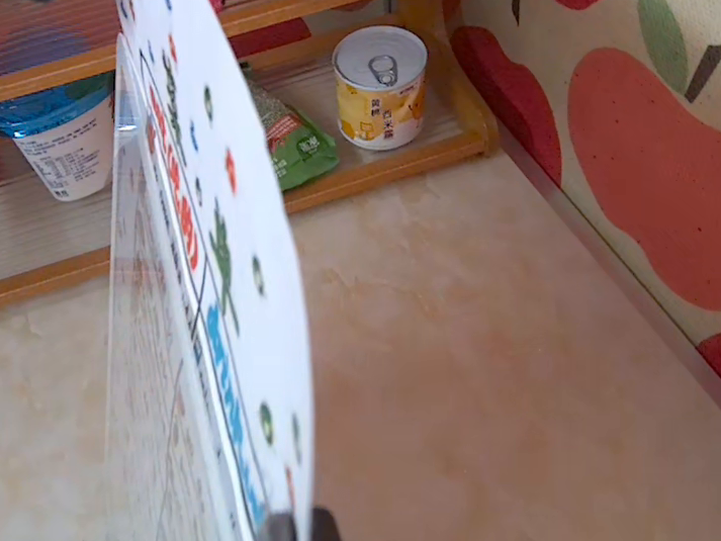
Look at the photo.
> Estimate the distance between the camera and the wooden shelf located at 258,10.
a) 24.9 in b) 17.6 in
b
> Which one's nearer, pixel 47,205 or pixel 643,493?
a) pixel 643,493 b) pixel 47,205
a
> I want to know how far pixel 514,132 is from the camera.
a) 49.4 in b) 23.9 in
b
